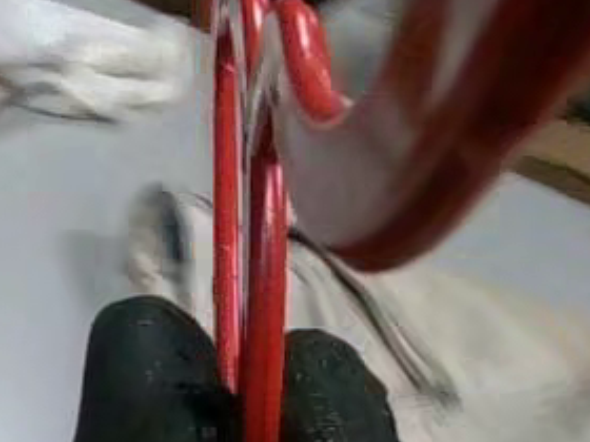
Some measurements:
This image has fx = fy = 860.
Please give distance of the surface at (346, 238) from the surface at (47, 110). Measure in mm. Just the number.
464
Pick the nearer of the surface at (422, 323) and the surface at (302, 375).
surface at (302, 375)
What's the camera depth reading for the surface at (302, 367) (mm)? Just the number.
78
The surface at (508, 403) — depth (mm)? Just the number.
332
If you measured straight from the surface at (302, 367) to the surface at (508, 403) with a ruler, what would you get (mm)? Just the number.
271
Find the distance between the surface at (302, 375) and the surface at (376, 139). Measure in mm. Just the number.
24
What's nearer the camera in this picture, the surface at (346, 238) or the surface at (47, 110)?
surface at (346, 238)
